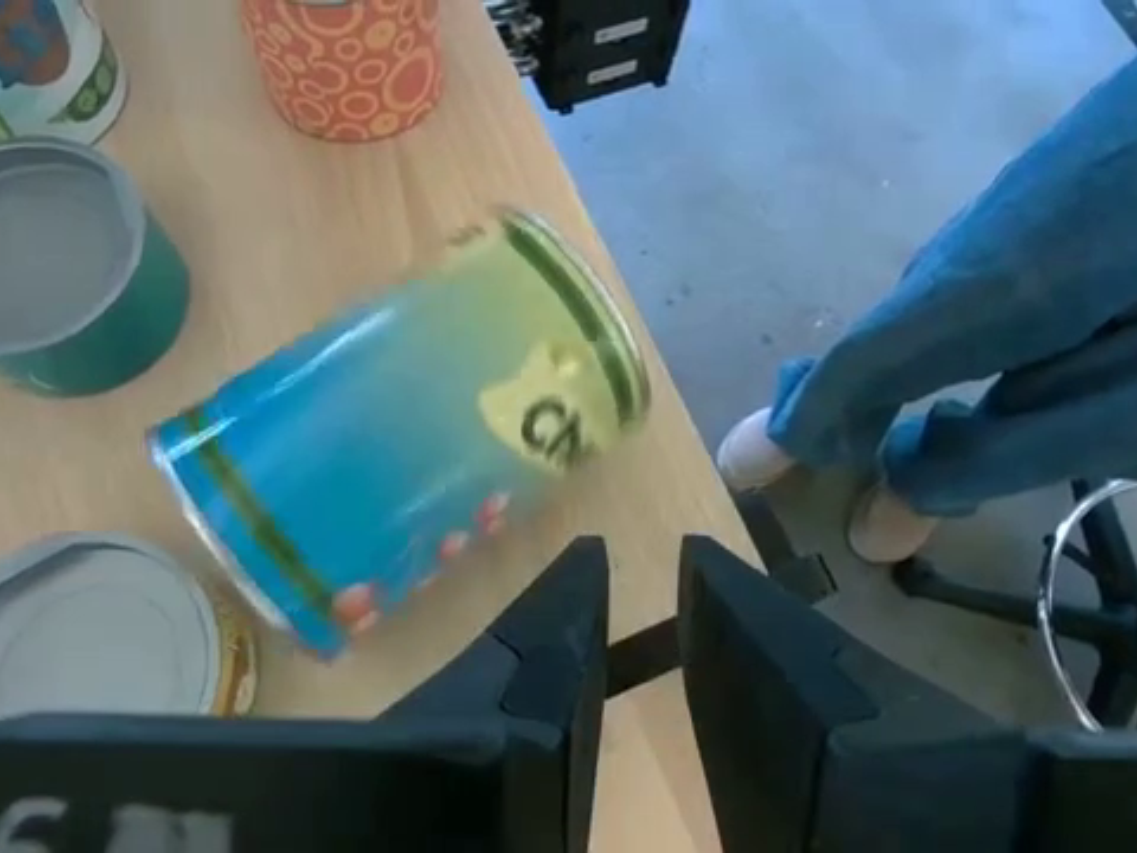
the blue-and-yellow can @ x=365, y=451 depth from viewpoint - 161mm.
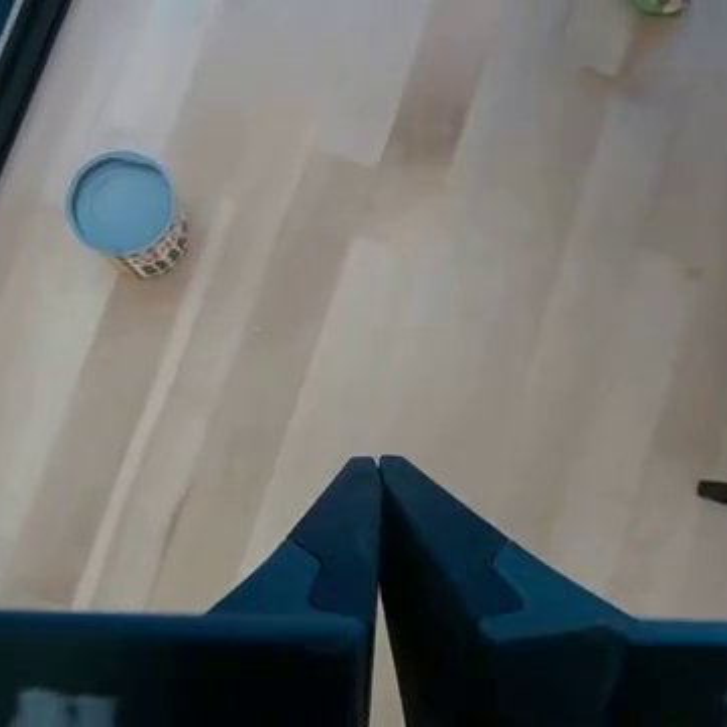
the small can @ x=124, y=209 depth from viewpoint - 391mm.
